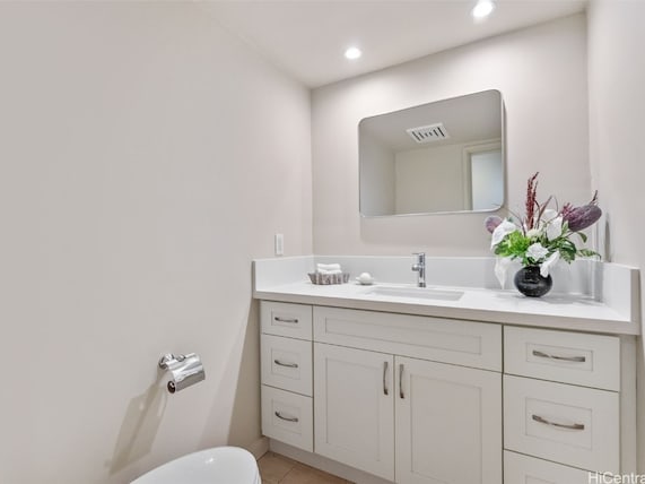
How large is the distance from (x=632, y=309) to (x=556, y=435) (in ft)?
1.56

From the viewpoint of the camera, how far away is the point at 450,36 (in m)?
1.69

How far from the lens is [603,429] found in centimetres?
102

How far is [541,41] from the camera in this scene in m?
1.60

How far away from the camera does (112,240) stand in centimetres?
111

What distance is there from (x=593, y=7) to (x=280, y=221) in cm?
173

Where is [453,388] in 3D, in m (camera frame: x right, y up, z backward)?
(0.50, -0.56, -1.25)

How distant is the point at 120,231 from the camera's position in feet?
3.73

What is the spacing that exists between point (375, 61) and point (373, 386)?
1750 millimetres

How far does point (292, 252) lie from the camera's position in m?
2.02

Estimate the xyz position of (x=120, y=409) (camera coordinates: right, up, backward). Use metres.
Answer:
(-0.71, -0.59, -1.13)

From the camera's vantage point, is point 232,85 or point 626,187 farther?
point 232,85

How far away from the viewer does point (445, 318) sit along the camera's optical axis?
126 cm

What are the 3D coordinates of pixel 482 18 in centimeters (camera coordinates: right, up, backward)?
(76, 106, -155)

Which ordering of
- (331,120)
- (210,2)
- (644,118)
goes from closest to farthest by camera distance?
1. (644,118)
2. (210,2)
3. (331,120)

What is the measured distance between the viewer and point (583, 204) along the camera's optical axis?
1.53 metres

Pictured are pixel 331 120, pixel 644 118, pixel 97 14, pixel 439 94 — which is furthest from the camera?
pixel 331 120

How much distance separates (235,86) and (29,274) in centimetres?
120

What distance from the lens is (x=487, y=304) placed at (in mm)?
1269

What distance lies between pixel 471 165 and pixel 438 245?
1.53ft

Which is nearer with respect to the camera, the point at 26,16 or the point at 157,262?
the point at 26,16

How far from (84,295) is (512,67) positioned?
2.13 metres

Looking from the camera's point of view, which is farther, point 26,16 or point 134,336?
point 134,336
